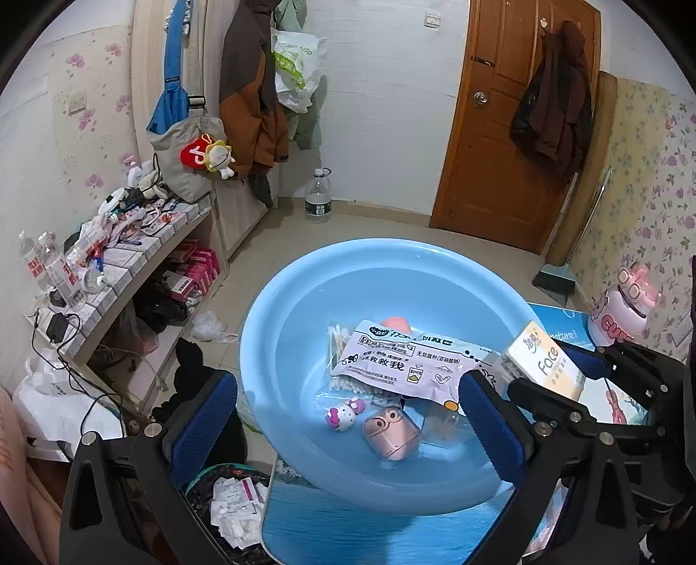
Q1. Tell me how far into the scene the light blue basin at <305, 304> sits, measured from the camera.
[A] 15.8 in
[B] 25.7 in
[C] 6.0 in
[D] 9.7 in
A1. D

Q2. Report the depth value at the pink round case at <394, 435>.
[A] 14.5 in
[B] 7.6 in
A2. B

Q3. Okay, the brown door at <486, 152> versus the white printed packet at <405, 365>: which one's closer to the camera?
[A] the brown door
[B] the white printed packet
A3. B

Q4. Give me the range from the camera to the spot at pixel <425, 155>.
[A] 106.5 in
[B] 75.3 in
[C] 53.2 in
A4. C

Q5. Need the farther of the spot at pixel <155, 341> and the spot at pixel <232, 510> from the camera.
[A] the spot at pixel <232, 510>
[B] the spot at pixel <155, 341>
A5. B

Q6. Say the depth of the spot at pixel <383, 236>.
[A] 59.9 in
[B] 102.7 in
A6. A

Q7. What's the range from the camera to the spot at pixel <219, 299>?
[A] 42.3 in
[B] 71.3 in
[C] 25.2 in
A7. A

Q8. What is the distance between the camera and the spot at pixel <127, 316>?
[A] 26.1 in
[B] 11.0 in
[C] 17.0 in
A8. A

